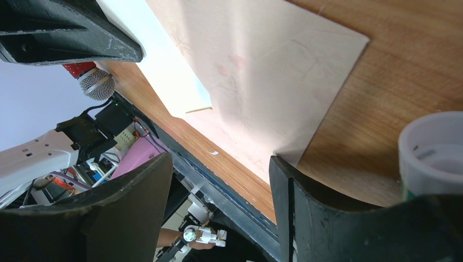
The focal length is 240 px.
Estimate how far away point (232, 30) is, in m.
0.089
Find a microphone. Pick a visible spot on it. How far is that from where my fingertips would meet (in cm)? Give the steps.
Where the fingertips would meet: at (219, 158), depth ~ 14.9 cm
Microphone: at (95, 80), depth ~ 36.4 cm
Ahead = object depth - fingertip depth = 36.4 - 14.9 = 21.5 cm
Right of the fingertips ~ -20.3 cm
Down from the fingertips ~ -9.5 cm
Straight-line distance = sqrt(ahead**2 + right**2 + down**2) = sqrt(21.5**2 + (-20.3)**2 + (-9.5)**2) = 31.1 cm
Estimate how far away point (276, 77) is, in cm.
9.2
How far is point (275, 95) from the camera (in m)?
0.101
